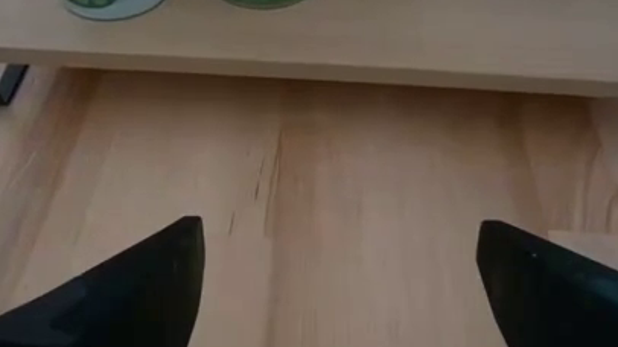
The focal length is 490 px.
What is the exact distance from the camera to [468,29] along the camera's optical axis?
0.267 m

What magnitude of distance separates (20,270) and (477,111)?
0.257m

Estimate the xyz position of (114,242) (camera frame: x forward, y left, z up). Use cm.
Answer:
(23.7, 9.3, -3.3)

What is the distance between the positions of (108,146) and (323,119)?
0.120 m

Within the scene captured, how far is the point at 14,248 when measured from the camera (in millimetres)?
233

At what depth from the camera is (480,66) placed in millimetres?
253

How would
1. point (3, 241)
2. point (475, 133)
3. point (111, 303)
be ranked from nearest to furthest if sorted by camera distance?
point (111, 303) → point (3, 241) → point (475, 133)

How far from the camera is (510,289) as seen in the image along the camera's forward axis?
0.313 feet

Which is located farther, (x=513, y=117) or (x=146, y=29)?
(x=513, y=117)

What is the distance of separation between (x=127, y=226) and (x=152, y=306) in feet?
0.586

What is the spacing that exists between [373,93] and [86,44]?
161 millimetres

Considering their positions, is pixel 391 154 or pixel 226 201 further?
pixel 391 154

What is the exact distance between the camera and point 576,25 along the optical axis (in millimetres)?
273

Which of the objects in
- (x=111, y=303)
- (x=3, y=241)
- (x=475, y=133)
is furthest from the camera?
(x=475, y=133)

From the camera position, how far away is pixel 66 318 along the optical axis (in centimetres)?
6.2

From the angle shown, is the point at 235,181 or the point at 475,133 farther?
the point at 475,133

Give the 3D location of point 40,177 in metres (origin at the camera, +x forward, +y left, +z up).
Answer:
(0.255, 0.140, -0.002)

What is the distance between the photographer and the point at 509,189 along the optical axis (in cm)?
26.6

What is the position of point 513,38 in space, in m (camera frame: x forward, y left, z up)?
(0.265, -0.111, 0.073)

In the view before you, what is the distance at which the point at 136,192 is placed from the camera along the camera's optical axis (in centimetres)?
25.3

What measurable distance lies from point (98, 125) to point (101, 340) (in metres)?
0.238

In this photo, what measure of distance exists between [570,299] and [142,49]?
225mm

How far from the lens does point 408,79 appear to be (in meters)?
0.254
